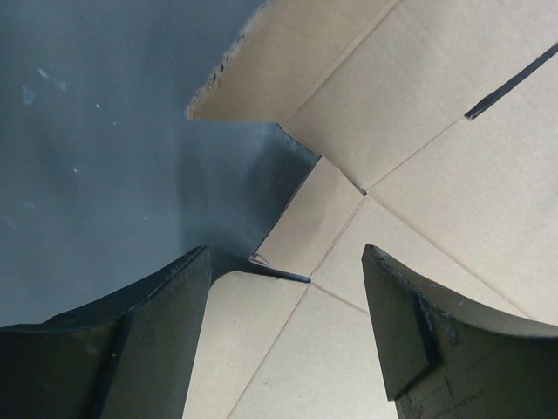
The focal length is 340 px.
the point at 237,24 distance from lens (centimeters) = 14.4
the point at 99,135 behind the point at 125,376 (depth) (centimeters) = 6.8
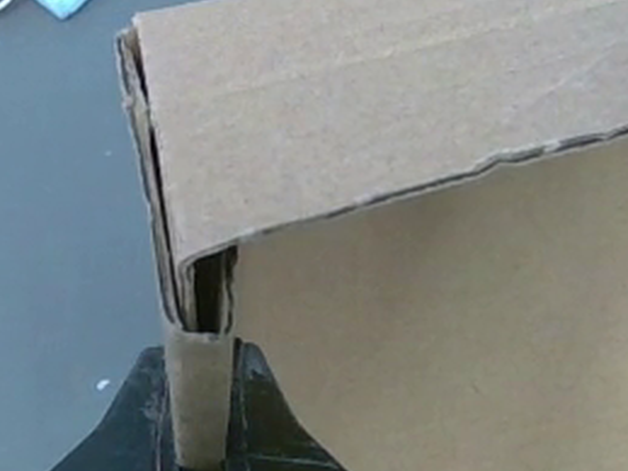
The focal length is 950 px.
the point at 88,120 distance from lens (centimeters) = 31.7
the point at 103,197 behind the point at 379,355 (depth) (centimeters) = 13.0
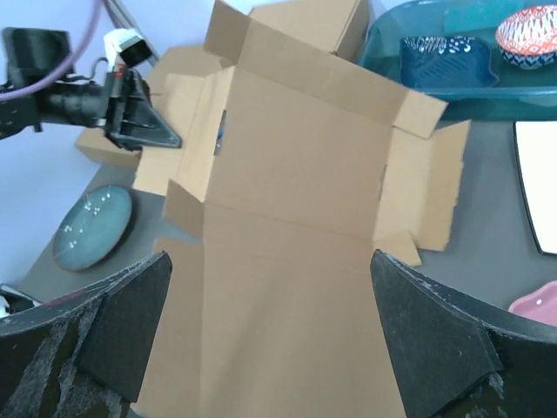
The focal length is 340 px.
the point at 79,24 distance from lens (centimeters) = 84.3
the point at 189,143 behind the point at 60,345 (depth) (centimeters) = 38.0
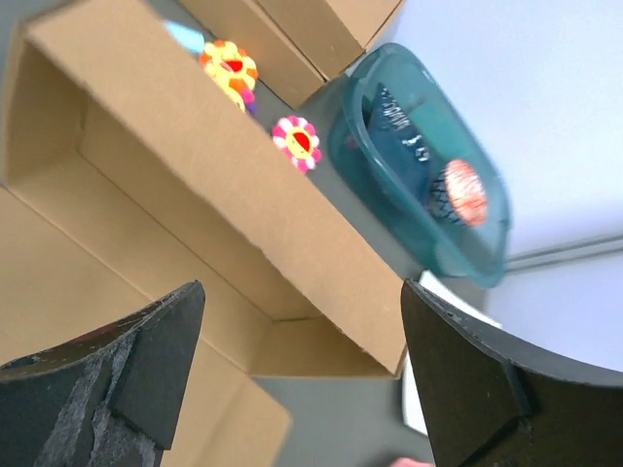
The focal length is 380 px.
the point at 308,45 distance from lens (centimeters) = 42.9
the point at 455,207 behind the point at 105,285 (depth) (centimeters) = 29.0
